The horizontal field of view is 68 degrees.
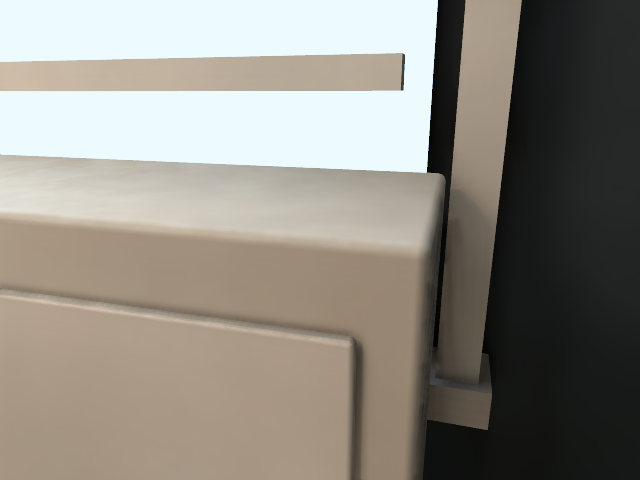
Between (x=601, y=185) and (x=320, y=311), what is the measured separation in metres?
0.42

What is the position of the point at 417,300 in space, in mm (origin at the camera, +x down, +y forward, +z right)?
(34, 271, 55)

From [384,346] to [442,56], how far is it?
0.39m

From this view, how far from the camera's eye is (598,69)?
51.0cm

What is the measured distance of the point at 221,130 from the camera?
2.027 feet

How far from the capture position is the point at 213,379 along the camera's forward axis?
318 mm

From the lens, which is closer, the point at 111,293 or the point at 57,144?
the point at 111,293

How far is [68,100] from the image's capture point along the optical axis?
668mm

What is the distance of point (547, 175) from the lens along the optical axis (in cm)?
55.5

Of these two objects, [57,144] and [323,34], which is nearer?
[323,34]

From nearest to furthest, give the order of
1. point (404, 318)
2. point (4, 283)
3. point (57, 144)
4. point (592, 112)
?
point (404, 318)
point (4, 283)
point (592, 112)
point (57, 144)

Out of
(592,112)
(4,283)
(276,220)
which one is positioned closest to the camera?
(276,220)

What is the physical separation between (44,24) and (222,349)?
58.0 cm

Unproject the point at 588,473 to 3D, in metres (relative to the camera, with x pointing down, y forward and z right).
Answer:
(0.318, 0.651, 0.365)

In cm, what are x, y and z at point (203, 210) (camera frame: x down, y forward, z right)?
(-2.1, 34.0, -8.3)

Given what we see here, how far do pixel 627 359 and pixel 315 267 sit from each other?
0.51 metres

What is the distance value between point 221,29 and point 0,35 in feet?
1.11

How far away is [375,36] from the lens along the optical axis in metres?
0.53

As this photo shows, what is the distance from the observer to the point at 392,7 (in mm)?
520

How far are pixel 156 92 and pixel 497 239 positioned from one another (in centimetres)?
47.7

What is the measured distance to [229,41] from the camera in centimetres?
58.1

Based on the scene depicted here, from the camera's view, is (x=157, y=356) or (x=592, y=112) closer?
(x=157, y=356)

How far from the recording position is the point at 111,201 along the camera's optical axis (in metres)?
0.37
